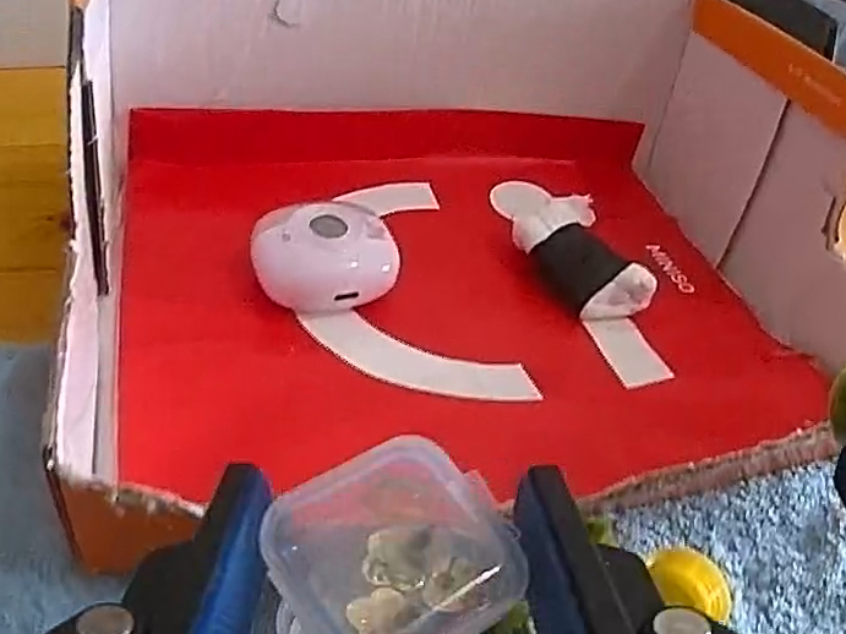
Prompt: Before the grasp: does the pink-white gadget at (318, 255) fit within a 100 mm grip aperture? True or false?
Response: True

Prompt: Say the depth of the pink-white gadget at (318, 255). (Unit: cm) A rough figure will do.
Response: Its depth is about 26 cm.

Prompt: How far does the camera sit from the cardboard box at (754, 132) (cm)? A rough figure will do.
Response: It's roughly 31 cm from the lens.

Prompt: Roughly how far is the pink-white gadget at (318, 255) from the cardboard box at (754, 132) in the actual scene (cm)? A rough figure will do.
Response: That's roughly 20 cm.

